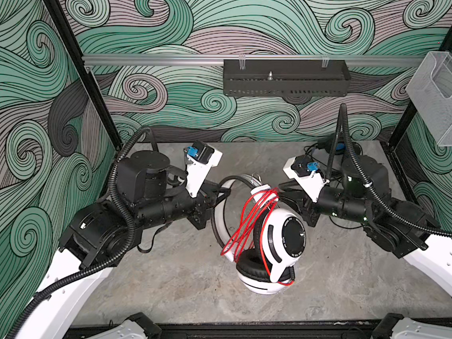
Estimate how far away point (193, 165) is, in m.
0.484
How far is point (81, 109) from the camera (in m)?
1.016
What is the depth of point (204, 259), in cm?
91.2
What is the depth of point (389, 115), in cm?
119.2
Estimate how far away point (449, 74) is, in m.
0.903
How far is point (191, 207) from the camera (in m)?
0.502
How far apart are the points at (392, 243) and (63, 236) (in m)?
0.484
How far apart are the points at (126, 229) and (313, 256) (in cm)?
68.4
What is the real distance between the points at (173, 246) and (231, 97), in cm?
59.4
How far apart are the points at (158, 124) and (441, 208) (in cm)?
110.3
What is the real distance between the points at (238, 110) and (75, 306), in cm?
91.8
